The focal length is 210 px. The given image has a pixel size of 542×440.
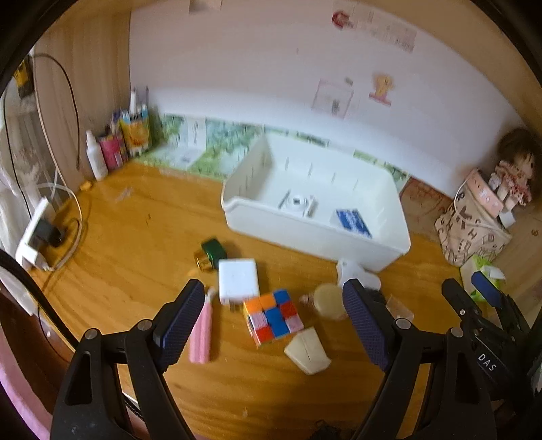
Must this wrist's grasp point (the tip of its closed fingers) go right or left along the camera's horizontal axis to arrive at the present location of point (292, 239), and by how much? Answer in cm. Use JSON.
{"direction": "right", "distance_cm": 3.3}

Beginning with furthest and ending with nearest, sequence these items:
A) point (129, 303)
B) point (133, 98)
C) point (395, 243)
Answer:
point (133, 98) → point (395, 243) → point (129, 303)

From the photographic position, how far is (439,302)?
0.31 m

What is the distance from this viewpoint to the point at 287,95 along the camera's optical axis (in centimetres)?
37.0

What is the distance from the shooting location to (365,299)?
0.09m

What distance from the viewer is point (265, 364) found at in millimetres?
224

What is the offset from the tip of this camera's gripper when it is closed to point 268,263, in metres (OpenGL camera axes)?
(-0.004, -0.025, -0.195)

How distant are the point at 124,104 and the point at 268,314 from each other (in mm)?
638

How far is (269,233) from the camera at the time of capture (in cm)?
32.9

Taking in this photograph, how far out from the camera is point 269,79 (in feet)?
1.15

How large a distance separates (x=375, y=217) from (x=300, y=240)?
0.23 m

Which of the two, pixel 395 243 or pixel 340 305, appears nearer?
pixel 340 305

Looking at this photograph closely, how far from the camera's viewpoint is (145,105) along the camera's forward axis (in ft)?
1.31

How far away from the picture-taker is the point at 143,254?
29.8cm

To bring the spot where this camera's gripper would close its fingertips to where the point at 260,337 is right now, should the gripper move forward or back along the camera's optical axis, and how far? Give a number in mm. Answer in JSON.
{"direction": "forward", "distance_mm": 70}

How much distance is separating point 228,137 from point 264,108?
121mm

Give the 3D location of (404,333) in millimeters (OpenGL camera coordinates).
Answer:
(53, -43, -62)

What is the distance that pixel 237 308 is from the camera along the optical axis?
26.9 centimetres

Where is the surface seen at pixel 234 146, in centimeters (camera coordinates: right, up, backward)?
(-9.3, 20.0, -48.9)

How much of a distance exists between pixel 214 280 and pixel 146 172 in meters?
0.34

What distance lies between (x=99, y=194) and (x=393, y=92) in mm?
686

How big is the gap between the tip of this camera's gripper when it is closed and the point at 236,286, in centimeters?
14.4

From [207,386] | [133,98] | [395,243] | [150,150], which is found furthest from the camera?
[150,150]

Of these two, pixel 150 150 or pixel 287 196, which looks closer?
pixel 287 196

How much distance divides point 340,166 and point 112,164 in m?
0.58

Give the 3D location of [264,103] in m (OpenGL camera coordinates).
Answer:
(-0.016, 0.266, -0.394)
